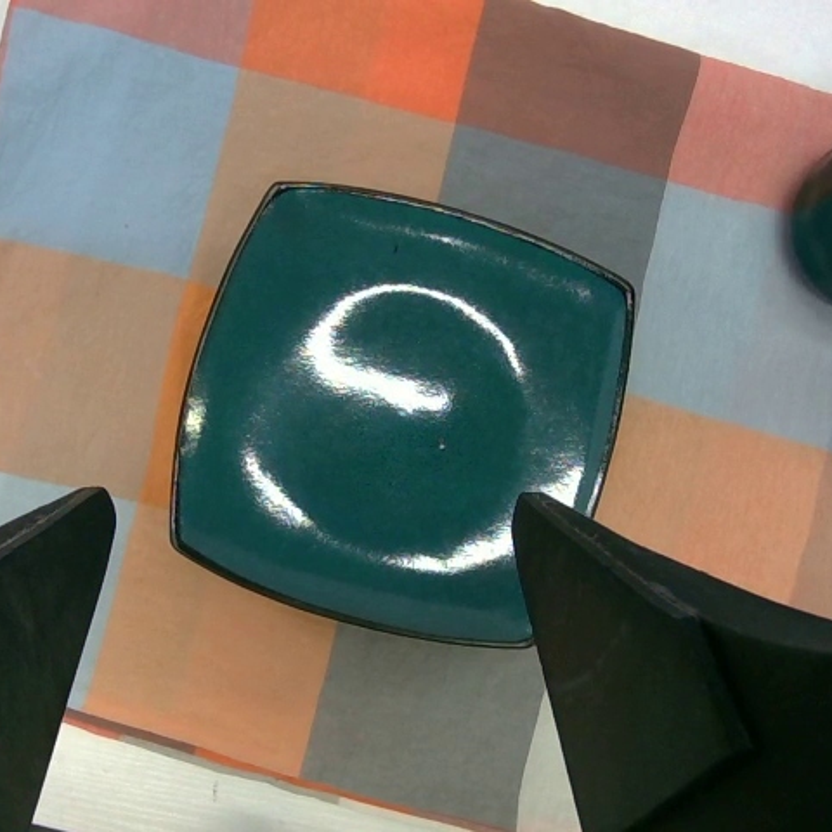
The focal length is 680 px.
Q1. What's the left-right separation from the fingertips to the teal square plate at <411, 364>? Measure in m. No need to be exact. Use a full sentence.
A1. Relative to the jaws, the side-to-side position of the teal square plate at <411, 364> is 0.04 metres to the right.

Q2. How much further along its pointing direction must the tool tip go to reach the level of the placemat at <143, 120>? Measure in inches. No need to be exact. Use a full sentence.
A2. The approach-axis offset between the TCP and the placemat at <143, 120> is 9 inches.

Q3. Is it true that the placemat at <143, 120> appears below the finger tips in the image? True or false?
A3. False.

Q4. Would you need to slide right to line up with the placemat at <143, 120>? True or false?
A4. False

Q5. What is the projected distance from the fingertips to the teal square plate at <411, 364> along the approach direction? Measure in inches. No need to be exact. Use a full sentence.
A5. For the fingertips to be even with the teal square plate at <411, 364>, the arm must advance 5 inches.

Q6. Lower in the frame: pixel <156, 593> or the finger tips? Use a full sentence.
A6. Pixel <156, 593> is lower in the frame.

